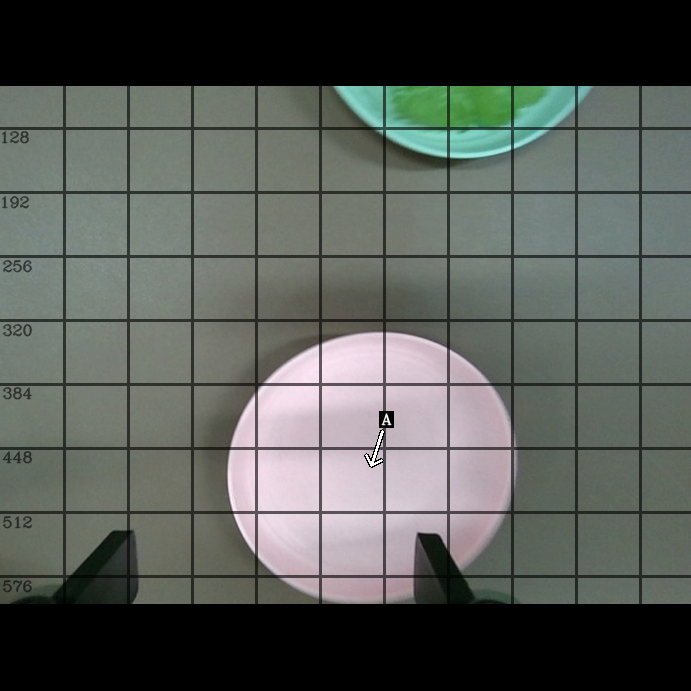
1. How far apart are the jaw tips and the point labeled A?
0.197 metres.
